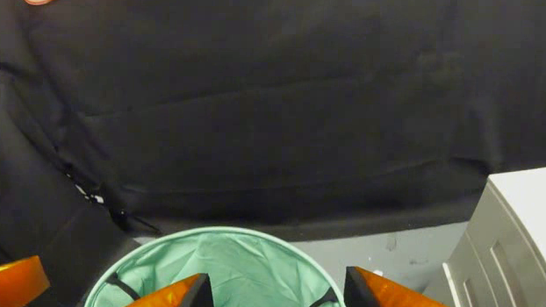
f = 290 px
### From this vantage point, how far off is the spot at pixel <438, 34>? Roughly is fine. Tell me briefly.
Somewhere near 0.63 metres.

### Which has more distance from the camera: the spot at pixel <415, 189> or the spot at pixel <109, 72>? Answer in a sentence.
The spot at pixel <415, 189> is further away.

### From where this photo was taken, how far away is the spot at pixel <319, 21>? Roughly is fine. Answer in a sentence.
It's roughly 0.62 metres from the lens.

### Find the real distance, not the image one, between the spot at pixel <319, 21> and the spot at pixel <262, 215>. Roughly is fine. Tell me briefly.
0.77 metres

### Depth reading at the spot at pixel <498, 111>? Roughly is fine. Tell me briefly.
Roughly 0.78 metres.

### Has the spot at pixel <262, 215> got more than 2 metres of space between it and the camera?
no

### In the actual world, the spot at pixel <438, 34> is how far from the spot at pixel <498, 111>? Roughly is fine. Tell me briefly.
~0.44 metres

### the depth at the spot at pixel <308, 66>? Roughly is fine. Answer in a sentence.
It's about 0.69 metres away.

